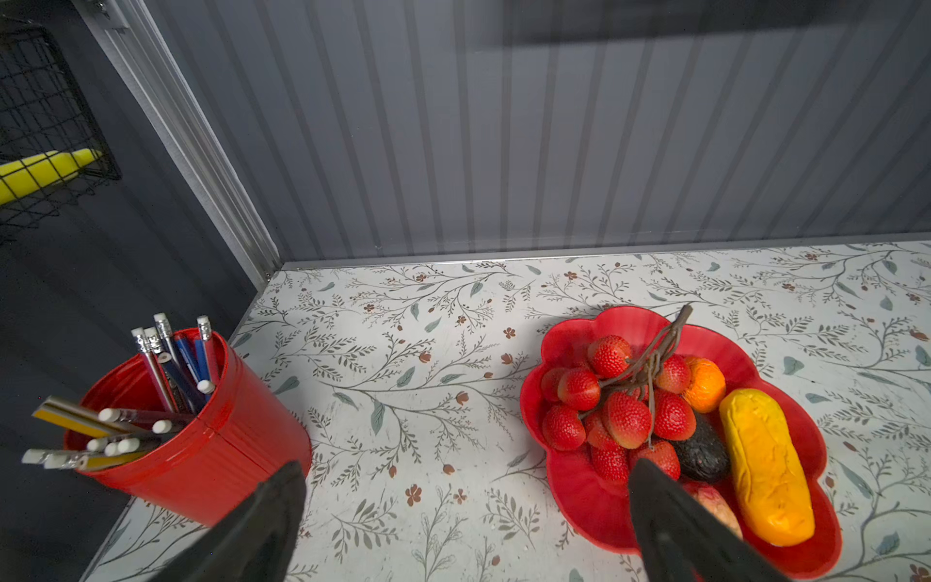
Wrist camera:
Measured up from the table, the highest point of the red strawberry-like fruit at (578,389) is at 9 cm.
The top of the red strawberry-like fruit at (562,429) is 7 cm above the table.
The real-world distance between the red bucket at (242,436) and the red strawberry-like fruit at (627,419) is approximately 30 cm.
